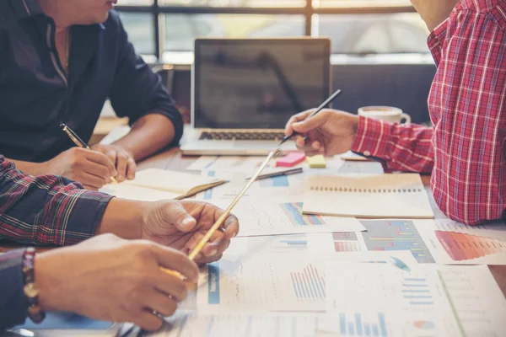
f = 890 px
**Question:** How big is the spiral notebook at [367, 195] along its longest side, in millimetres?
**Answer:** 205 mm end to end.

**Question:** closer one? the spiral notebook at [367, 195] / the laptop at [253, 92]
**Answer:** It looks like the spiral notebook is nearer.

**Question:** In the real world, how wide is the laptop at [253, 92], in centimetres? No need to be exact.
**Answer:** I'd estimate 27 cm.

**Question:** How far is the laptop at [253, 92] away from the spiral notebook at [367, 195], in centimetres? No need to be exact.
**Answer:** Roughly 49 cm.

